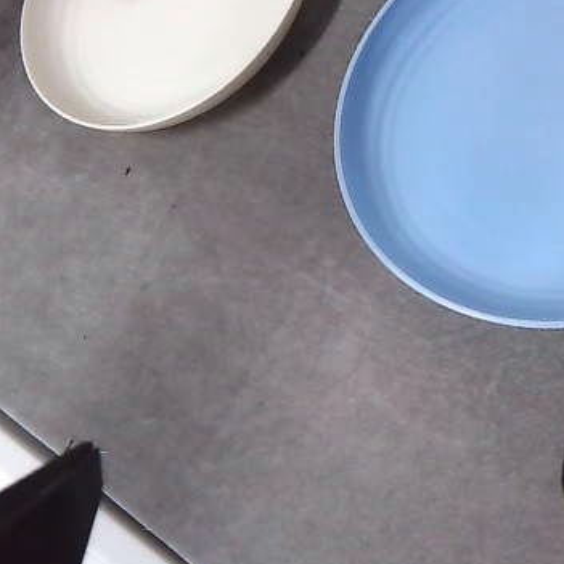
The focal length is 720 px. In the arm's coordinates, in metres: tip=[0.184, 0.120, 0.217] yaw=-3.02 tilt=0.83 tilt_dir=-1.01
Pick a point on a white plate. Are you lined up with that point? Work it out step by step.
White plate: at (147, 28)
Spot straight below the gripper: (534, 523)
Error right in the picture ≈ -0.203 m
Error up in the picture ≈ 0.288 m
Picture right, in the arm's axes = (cos(yaw), sin(yaw)) = (cos(-3.02), sin(-3.02)) = (-0.993, -0.121)
Picture up, in the arm's axes = (-sin(yaw), cos(yaw)) = (0.121, -0.993)
Move = error right * picture right + error up * picture up = -0.203 * (-0.993, -0.121) + 0.288 * (0.121, -0.993) = (0.236, -0.261) m
Goal = tip + move = (0.184, 0.120) + (0.236, -0.261) = (0.420, -0.141) m
Length of the move = sqrt(0.236^2 + (-0.261)^2) = 0.352 m
Lined up (within 0.02 m)? 0.352 >= 0.02, so no
